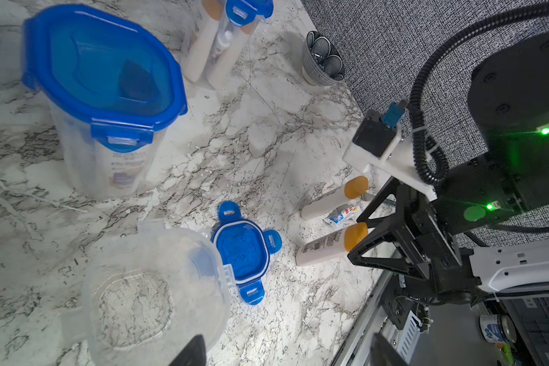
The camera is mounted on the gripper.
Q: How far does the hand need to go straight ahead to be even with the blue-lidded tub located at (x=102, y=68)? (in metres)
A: I'd say 0.110 m.
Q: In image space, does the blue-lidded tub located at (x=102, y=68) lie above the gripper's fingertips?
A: Yes.
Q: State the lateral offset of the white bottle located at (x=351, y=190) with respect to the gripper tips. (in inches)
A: Best guess: 3.7 in to the right.
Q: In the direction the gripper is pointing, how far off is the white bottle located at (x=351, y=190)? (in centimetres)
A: Around 24.3 cm to go.
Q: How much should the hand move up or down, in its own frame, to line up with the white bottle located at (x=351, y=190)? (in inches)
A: The gripper's vertical error to the white bottle located at (x=351, y=190), expressed in its own frame, is 1.7 in down.
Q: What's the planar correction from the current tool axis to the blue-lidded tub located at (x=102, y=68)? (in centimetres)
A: The alignment correction needed for the blue-lidded tub located at (x=102, y=68) in the end effector's frame is 11.3 cm to the left and 9.2 cm up.
